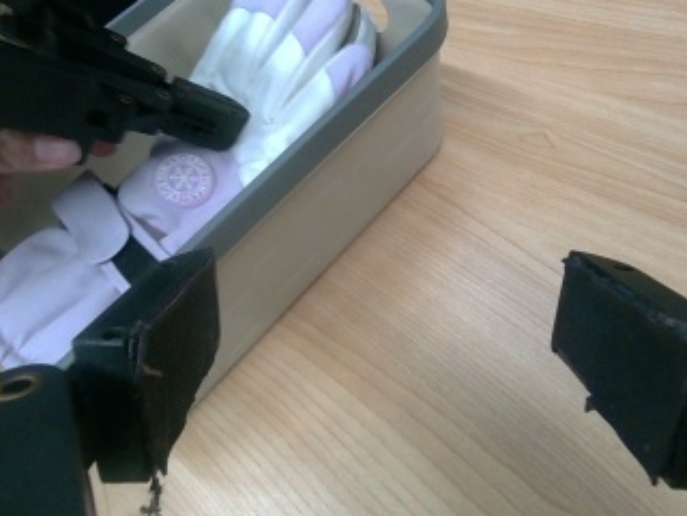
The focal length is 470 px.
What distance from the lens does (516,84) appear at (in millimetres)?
291

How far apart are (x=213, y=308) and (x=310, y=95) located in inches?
5.89

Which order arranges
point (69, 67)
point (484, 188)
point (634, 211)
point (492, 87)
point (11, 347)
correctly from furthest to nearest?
point (492, 87)
point (484, 188)
point (634, 211)
point (11, 347)
point (69, 67)

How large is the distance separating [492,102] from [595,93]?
5.7 cm

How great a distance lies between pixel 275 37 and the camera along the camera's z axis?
233mm

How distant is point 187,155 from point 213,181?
0.064 feet

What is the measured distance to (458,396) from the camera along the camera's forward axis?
20.2 cm

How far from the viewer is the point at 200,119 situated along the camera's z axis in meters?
0.21

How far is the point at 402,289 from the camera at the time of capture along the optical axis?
0.24 m

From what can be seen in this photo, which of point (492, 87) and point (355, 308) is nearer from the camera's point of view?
point (355, 308)

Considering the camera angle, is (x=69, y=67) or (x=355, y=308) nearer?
(x=69, y=67)

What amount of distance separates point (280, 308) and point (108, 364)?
0.574 ft

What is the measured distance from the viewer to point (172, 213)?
205 mm

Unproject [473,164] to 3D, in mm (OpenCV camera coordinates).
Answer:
(74, -53, 267)

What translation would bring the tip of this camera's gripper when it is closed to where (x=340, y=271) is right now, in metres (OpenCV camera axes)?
(-0.010, 0.001, 0.140)

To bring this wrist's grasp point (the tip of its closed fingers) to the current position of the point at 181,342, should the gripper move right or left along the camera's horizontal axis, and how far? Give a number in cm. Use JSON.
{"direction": "left", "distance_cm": 3.6}

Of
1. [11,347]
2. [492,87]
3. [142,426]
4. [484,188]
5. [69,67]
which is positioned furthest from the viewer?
[492,87]

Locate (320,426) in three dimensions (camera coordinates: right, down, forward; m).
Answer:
(-0.010, 0.076, 0.211)

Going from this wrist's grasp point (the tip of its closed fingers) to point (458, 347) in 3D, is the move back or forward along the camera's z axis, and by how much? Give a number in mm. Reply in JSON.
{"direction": "forward", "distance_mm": 102}

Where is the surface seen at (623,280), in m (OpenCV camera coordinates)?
(0.050, 0.004, 0.083)

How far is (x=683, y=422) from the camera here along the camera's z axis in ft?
0.22

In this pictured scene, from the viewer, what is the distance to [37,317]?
203mm

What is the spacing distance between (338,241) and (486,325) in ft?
0.28

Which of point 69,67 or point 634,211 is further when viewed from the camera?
point 634,211

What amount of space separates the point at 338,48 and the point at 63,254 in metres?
0.17

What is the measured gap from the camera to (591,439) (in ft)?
0.59

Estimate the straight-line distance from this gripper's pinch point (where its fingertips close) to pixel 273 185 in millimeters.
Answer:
84
